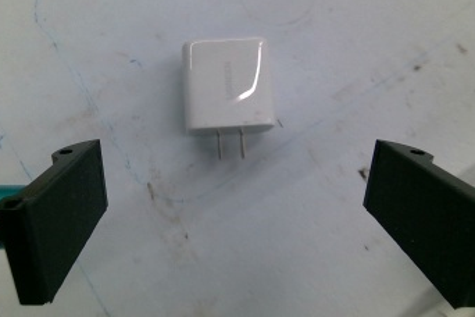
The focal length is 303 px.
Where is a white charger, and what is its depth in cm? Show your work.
Pixel: (228, 85)
Endpoints: (184, 101), (273, 95)
Apparent size = √((273 − 184)² + (101 − 95)²) = 89 px
True size ≈ 4.5 cm
Distance from the camera = focal length × true size / apparent size = 303 × 4.5 / 89 = 15.3 cm
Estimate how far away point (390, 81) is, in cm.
18.5
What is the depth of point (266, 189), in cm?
17.5
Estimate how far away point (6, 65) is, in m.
0.182
